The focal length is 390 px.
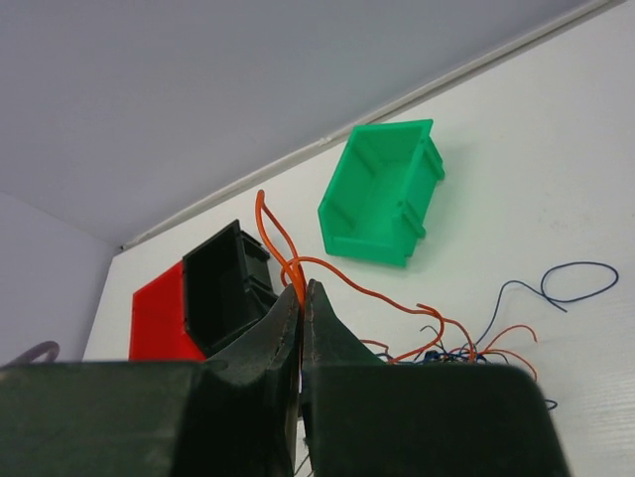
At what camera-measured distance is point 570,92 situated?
0.480m

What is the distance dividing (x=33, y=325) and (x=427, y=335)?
2.551ft

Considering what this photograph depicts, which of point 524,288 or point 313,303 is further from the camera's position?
point 524,288

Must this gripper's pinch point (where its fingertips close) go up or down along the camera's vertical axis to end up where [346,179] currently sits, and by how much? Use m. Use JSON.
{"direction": "up", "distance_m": 0.104}

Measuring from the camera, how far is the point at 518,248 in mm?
425

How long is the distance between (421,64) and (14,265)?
2.827 feet

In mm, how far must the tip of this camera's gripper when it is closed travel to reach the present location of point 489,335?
318

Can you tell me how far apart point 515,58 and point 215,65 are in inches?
17.36

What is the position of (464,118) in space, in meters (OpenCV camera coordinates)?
(0.206, -0.173, 0.552)

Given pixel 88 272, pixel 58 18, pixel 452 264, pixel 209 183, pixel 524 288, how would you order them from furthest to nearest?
pixel 88 272
pixel 209 183
pixel 58 18
pixel 452 264
pixel 524 288

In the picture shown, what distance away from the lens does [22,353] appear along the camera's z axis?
29.44 inches

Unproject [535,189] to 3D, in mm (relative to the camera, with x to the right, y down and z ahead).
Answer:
(247, -59, 446)

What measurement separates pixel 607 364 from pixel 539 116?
304 millimetres

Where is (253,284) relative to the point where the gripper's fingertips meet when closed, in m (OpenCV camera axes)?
(-0.083, 0.039, 0.378)

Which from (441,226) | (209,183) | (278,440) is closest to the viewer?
(278,440)

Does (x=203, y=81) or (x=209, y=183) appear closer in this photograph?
(x=203, y=81)

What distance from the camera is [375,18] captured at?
54.9cm

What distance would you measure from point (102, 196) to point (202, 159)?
258mm

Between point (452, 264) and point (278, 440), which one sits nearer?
point (278, 440)

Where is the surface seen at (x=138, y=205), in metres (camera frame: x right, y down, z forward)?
(-0.402, -0.080, 0.866)

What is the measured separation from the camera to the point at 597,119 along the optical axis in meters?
0.443

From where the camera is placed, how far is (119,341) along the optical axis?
0.767 meters

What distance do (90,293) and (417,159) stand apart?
2.658ft

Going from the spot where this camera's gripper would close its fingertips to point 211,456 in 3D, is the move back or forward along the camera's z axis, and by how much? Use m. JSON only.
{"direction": "back", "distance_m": 0.112}

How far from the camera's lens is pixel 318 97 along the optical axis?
0.655 metres

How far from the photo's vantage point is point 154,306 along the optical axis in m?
0.669

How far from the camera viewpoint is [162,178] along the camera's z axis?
800 millimetres
